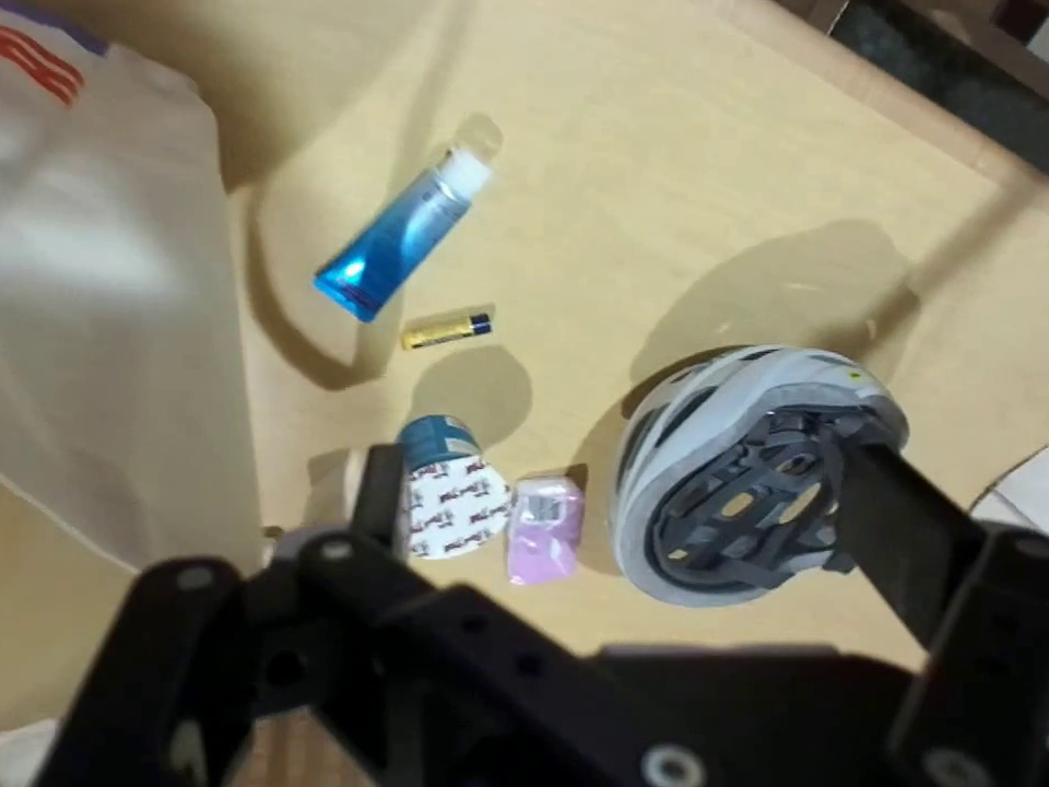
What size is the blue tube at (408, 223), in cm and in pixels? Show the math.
Physical size ≈ 14.2 cm
Endpoints: (339, 303), (469, 153)
Size in the image = √((469 − 339)² + (303 − 153)²) = 198 px
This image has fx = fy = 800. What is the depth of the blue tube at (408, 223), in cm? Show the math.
Distance = focal length × physical size ÷ size in the image = 800 × 14.2 ÷ 198 = 57.4 cm
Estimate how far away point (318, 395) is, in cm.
63.5
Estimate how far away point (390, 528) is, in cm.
12.6
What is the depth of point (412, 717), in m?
0.098
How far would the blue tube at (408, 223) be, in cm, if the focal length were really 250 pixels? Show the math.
Distance = focal length × physical size ÷ size in the image = 250 × 14.2 ÷ 198 = 17.9 cm
